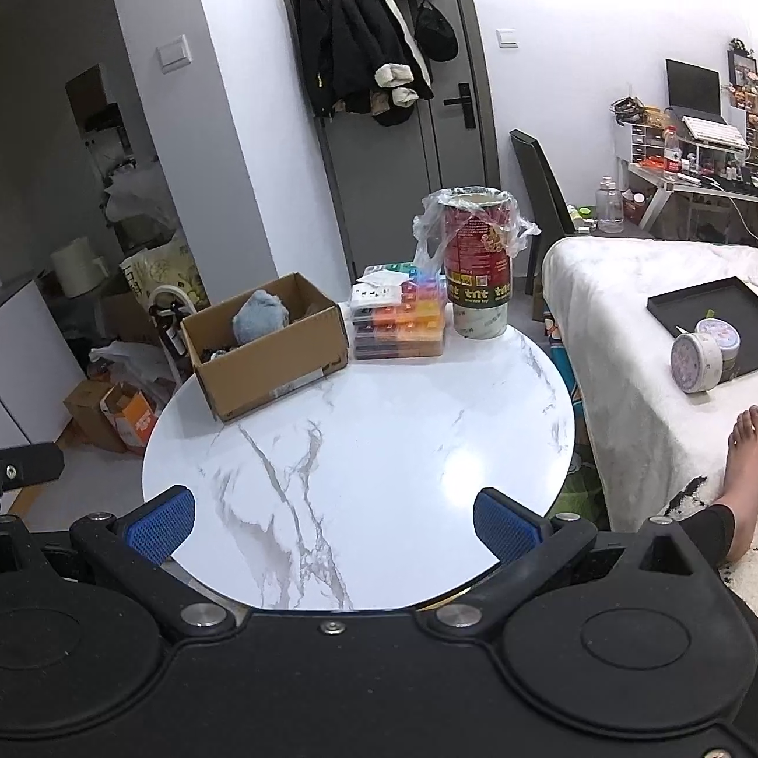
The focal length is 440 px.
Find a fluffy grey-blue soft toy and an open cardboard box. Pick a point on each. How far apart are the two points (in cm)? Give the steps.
Fluffy grey-blue soft toy: pixel (260, 316), depth ≈ 62.1 cm
Open cardboard box: pixel (274, 374), depth ≈ 56.9 cm
Gap across the image ≈ 8.9 cm
Depth gap = 62.1 - 56.9 = 5.2 cm
Total distance = √(gap across the image² + depth gap²) = √(8.9² + 5.2²) = 10.3 cm
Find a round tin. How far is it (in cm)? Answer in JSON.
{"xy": [697, 362], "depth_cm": 69.0}
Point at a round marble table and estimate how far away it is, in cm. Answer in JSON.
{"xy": [379, 455], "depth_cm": 48.4}
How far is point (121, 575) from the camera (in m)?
0.06
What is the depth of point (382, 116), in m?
1.59
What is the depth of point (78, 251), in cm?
174.7
